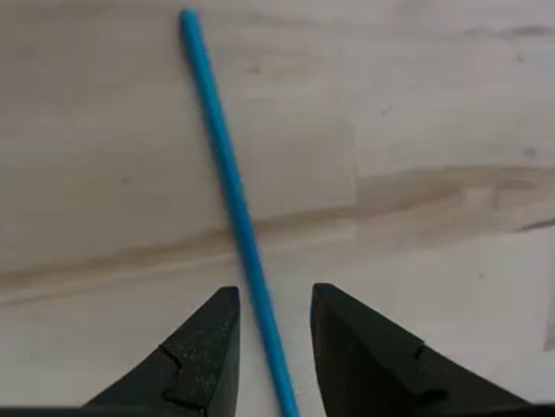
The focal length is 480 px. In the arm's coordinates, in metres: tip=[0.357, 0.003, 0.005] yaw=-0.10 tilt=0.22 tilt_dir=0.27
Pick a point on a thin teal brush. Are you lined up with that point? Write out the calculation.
Thin teal brush: pixel (228, 173)
Where the gripper would land: (256, 274)
Error right in the picture ≈ -0.007 m
Error up in the picture ≈ 0.027 m
Picture right, in the arm's axes = (cos(yaw), sin(yaw)) = (cos(-0.10), sin(-0.10)) = (0.995, -0.100)
Picture up, in the arm's axes = (-sin(yaw), cos(yaw)) = (0.100, 0.995)
Move = error right × picture right + error up × picture up = -0.007 × (0.995, -0.100) + 0.027 × (0.100, 0.995) = (-0.004, 0.028) m
Goal = tip + move = (0.357, 0.003) + (-0.004, 0.028) = (0.353, 0.031) m
Distance to move = √((-0.004)² + 0.028²) = 0.028 m
Lined up (within 0.02 m)? 0.028 ≥ 0.02, so no
